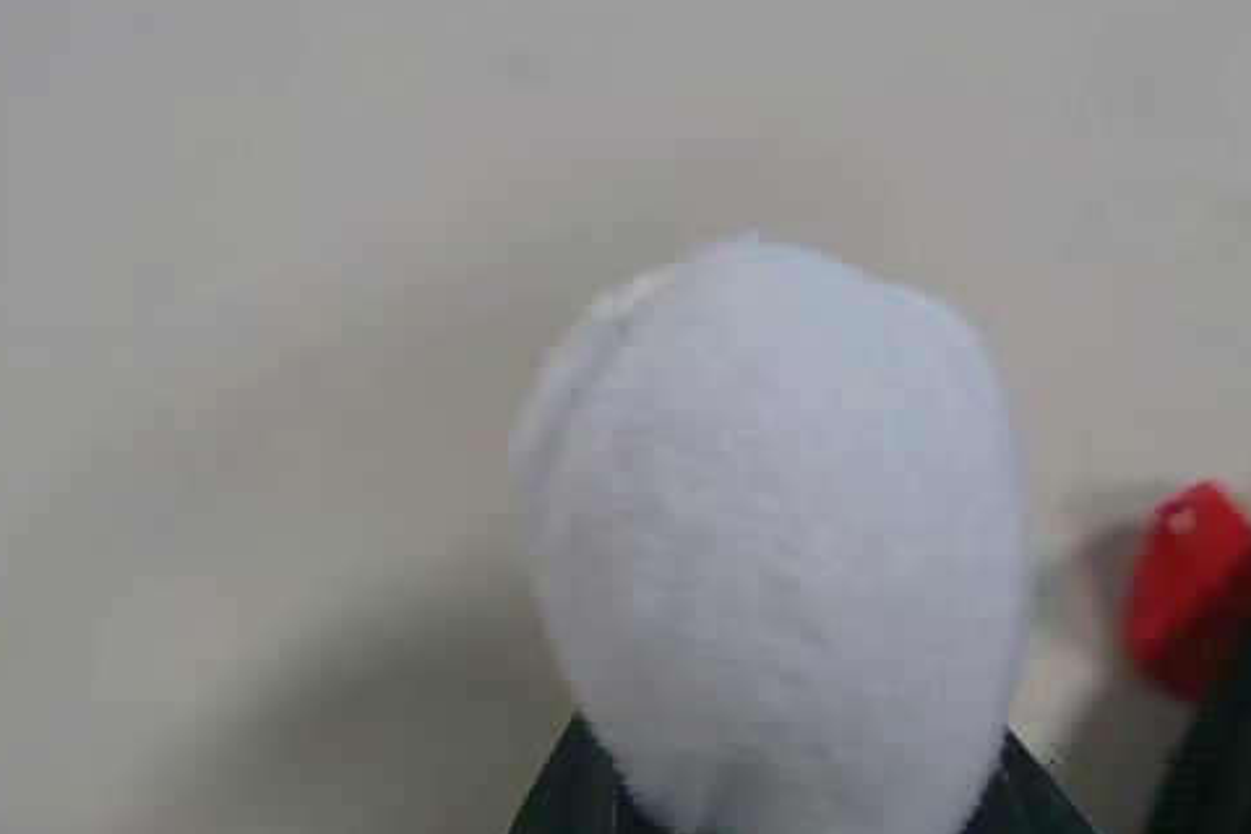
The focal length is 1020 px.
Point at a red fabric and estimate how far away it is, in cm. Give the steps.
Position in the image: (1210, 569)
Edge pixels: (1135, 663), (1243, 516)
Span in pixels = sqrt((1243 - 1135)^2 + (663 - 516)^2) = 182 px
True span: about 2.4 cm
Distance = focal length * true span / span in pixels = 1020 * 2.4 / 182 = 13.5 cm
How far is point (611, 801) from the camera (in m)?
0.07
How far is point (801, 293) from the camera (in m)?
0.07
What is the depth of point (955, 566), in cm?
6.3
